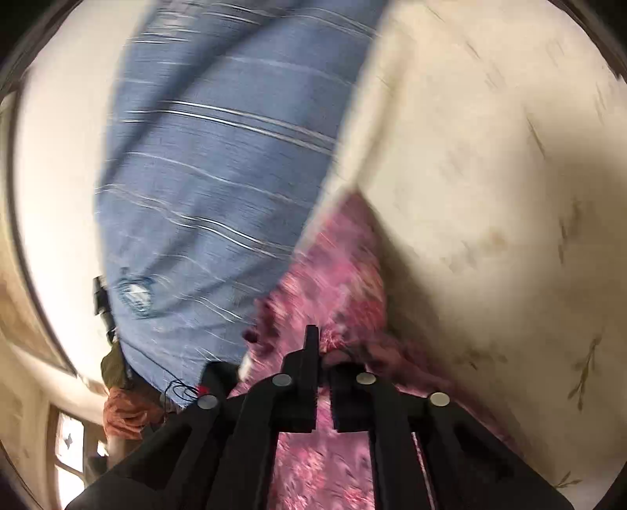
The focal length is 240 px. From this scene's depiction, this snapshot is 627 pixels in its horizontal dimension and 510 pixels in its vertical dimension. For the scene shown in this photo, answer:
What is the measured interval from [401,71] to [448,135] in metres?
0.12

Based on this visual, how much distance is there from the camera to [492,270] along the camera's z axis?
0.09m

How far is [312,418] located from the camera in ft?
0.23

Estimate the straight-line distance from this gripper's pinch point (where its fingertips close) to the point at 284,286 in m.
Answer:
0.19

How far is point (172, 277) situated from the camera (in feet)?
1.19

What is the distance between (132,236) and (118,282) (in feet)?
0.53

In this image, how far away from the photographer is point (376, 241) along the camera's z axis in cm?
17.1

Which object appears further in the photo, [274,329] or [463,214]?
[274,329]

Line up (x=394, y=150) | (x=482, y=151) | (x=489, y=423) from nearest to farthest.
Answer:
(x=489, y=423), (x=482, y=151), (x=394, y=150)

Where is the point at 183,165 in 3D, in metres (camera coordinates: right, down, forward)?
(-0.176, -0.134, 0.260)

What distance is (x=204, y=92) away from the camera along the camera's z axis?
0.21 meters

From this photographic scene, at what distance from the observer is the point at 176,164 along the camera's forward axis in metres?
0.26

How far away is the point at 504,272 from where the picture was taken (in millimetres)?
80

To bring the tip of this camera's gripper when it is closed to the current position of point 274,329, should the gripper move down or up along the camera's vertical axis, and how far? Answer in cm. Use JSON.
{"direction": "down", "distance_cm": 4.6}

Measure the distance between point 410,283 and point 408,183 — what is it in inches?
2.67

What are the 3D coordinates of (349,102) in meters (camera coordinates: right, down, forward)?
(0.034, -0.172, 0.208)

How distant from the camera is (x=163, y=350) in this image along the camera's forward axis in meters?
0.49

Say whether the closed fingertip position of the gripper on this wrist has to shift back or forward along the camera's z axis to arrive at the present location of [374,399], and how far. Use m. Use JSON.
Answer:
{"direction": "back", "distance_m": 0.061}

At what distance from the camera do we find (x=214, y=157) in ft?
0.82

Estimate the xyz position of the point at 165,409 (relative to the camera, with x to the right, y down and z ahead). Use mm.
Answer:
(-582, 541, 670)

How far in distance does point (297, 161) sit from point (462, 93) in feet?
0.61

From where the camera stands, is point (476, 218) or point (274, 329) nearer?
point (476, 218)

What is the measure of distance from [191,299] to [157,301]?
10.1 centimetres

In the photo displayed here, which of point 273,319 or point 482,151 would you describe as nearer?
point 482,151

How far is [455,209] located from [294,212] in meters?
0.20

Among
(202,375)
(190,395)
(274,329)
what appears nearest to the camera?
(274,329)

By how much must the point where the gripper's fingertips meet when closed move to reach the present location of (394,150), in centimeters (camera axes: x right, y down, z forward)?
(6.0, -13.0, 4.0)
